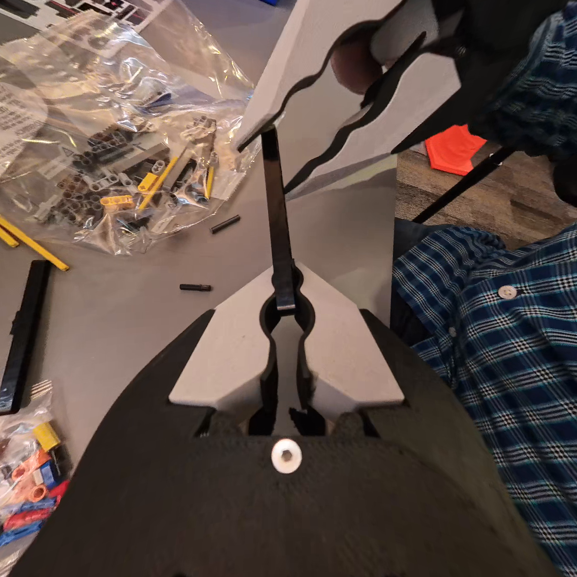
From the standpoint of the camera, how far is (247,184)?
249 millimetres

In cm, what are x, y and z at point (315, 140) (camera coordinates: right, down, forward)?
(3.3, -17.9, 29.3)

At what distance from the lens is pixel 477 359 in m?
0.191

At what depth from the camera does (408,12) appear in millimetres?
116

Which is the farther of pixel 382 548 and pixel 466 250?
pixel 466 250

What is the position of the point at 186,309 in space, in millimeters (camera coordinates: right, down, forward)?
(-82, 17, 195)

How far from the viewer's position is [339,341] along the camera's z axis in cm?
8.1

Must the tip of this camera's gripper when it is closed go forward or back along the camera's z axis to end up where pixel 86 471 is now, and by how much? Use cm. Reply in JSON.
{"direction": "back", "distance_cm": 10.1}

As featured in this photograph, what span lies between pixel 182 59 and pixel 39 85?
0.521ft

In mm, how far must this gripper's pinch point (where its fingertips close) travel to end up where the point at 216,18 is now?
400

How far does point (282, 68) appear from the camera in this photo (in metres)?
0.104

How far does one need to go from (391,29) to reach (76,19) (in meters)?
0.280

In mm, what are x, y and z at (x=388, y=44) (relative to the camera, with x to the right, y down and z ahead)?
(54, -131, 130)

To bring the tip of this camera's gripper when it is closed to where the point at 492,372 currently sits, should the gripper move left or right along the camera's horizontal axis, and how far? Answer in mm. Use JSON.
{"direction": "right", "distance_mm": 153}

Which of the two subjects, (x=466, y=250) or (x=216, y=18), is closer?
(x=466, y=250)

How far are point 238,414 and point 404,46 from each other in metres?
0.187

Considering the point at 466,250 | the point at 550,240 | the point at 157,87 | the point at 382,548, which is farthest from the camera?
the point at 466,250

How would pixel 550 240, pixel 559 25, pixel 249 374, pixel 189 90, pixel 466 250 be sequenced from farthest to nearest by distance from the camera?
pixel 466 250
pixel 189 90
pixel 550 240
pixel 559 25
pixel 249 374

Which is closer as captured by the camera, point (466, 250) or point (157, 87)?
point (157, 87)

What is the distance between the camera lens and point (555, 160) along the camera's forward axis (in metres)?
0.238

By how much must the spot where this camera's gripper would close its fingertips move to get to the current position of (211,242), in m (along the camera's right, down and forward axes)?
(-0.070, -0.026, 0.067)

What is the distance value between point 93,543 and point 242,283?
0.180 m

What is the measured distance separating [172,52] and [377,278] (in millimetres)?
353

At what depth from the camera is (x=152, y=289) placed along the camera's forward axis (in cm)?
19.4

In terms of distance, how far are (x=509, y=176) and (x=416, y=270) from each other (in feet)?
6.508

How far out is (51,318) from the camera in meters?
0.171

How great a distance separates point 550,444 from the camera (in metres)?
0.155
